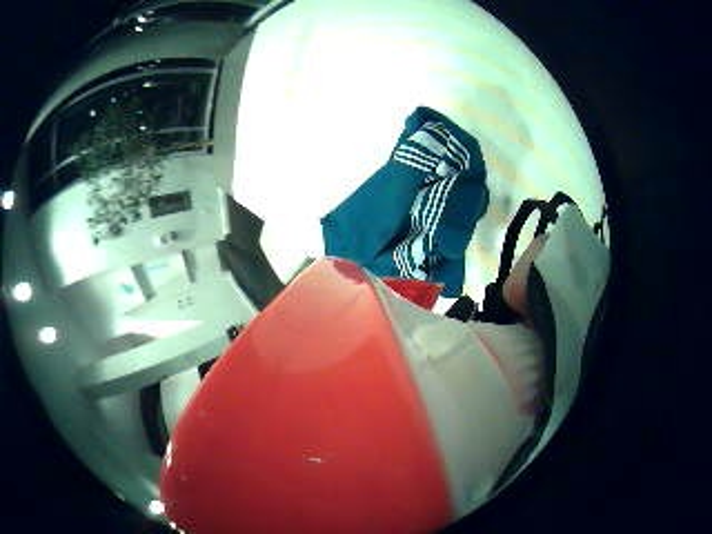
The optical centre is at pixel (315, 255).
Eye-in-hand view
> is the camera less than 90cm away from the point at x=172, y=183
no
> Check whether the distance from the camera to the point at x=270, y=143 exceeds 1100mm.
no
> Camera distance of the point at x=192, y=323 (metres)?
2.46m
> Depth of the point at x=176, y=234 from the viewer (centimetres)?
241cm
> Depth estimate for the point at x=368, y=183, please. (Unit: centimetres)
27cm
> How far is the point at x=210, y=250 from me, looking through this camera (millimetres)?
3137mm
